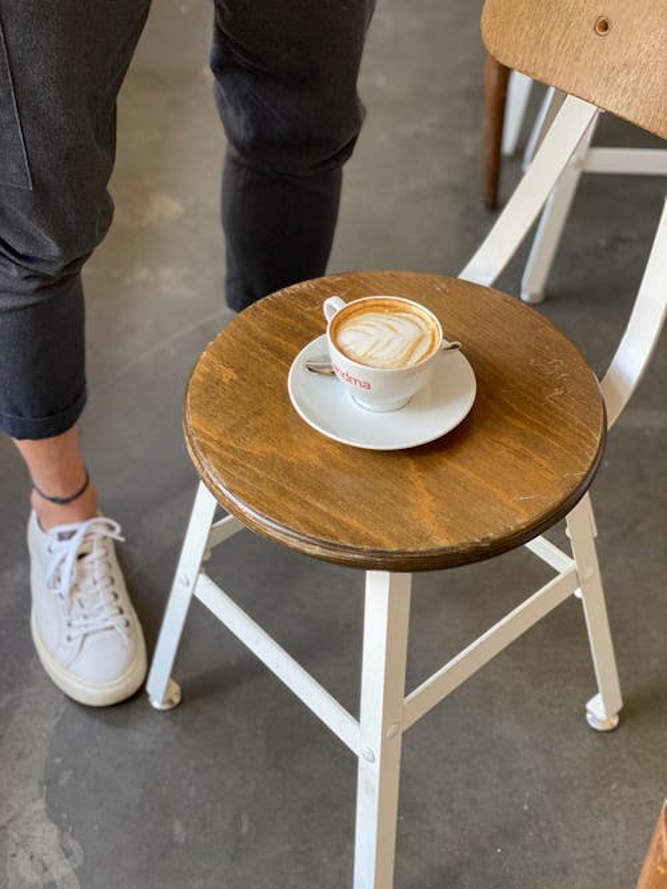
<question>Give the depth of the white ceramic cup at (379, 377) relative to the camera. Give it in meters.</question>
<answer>1.198 meters</answer>
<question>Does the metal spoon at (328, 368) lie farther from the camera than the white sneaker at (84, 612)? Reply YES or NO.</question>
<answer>NO</answer>
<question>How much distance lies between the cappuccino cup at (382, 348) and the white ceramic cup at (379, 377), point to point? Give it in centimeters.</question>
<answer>3.9 centimeters</answer>
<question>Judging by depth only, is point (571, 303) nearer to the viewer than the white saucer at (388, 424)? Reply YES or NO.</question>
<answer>NO</answer>
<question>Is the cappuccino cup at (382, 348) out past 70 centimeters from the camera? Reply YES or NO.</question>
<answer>YES</answer>
